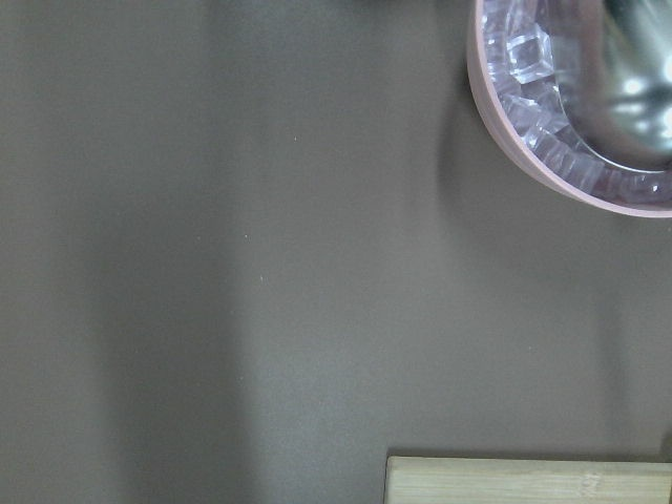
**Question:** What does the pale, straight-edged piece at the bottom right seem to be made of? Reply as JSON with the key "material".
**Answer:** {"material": "wood"}

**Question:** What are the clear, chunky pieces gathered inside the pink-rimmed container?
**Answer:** Ice cubes, or clear lookalikes

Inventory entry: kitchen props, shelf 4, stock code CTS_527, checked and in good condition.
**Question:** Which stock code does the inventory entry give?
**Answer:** The inventory entry gives the stock code CTS_527.

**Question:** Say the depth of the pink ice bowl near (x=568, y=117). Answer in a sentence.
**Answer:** Relative to the camera, the pink ice bowl near (x=568, y=117) sits at a depth of 279 millimetres.

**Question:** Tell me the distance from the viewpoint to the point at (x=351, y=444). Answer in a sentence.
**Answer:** The camera is separated from the point at (x=351, y=444) by 349 millimetres.

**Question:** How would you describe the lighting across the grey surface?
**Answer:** The lighting is dim and soft, with blurry shadows falling across the surface.

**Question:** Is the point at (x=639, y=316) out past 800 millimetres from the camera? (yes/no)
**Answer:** No.

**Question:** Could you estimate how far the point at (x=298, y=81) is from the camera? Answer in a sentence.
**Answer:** From the viewpoint of this photo, the point at (x=298, y=81) is 330 millimetres away.

